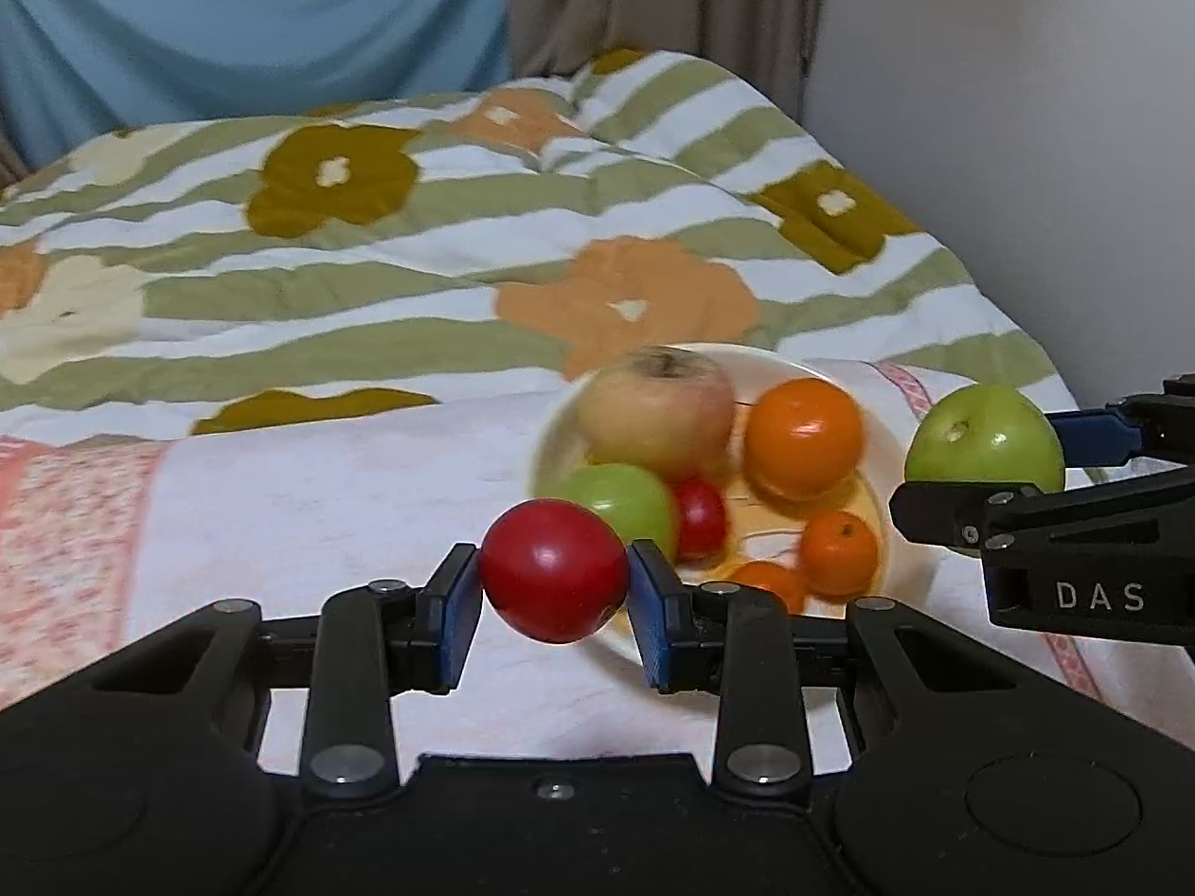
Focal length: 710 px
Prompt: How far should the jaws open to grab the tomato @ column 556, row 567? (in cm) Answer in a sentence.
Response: To fit around the tomato @ column 556, row 567, the fingers should spread 3.1 centimetres.

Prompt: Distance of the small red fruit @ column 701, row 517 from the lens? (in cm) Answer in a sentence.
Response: Measured from the camera, the small red fruit @ column 701, row 517 is 30.3 centimetres away.

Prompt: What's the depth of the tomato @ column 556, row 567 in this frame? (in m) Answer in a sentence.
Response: Seen from the camera, the tomato @ column 556, row 567 lies at a depth of 0.137 metres.

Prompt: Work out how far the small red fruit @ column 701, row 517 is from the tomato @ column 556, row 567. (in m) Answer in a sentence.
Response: Measured in 3D, the distance from the small red fruit @ column 701, row 517 to the tomato @ column 556, row 567 is 0.178 metres.

